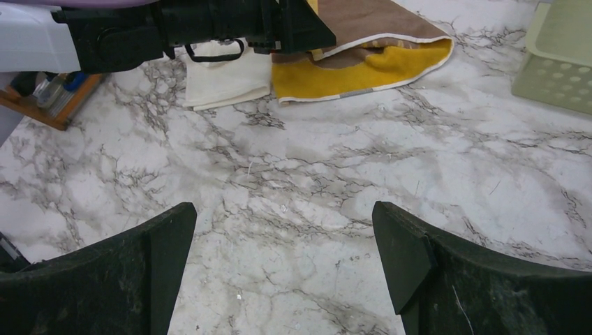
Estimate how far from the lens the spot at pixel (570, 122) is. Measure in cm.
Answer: around 34.0 cm
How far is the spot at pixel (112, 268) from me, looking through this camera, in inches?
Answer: around 3.2 in
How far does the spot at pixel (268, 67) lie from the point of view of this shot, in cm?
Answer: around 47.6 cm
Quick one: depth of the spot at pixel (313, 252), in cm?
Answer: around 37.1 cm
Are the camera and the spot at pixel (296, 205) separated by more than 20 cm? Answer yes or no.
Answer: yes
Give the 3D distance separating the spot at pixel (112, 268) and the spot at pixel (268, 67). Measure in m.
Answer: around 0.438 m
